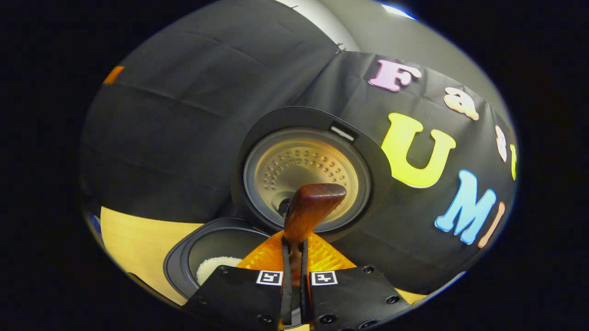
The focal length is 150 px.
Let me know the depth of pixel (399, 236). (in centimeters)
That's 39.7 centimeters.

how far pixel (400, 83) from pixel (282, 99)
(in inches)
Just about 28.2 inches.

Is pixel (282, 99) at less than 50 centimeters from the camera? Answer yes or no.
No

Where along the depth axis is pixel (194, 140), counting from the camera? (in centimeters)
Estimated at 63.8 centimeters.

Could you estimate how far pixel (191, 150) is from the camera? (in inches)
Approximately 25.5 inches.

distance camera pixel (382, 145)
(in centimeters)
It's about 53.2 centimeters away.

